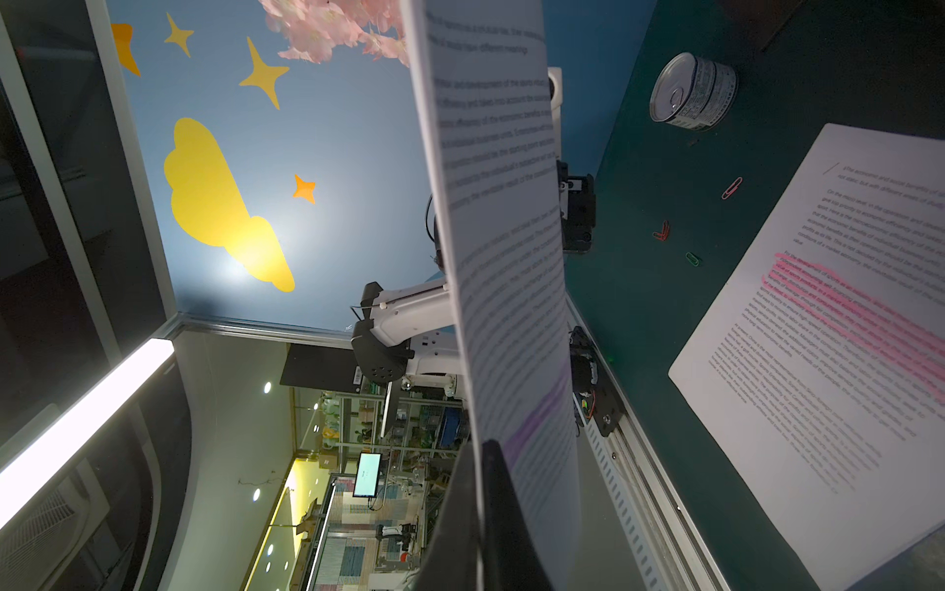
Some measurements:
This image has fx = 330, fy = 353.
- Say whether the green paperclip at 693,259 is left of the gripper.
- Nope.
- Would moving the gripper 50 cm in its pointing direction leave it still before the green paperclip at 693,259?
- Nope.
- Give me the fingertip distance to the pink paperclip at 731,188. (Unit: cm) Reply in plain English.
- Straight-line range from the fingertips to the pink paperclip at 731,188: 44.6 cm.
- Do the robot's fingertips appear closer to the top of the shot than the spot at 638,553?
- Yep.
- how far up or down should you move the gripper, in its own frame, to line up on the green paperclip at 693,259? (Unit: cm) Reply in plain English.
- In the gripper's frame, the vertical correction needed to align with the green paperclip at 693,259 is 8.7 cm down.
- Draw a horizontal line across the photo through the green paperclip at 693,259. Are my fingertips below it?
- Yep.
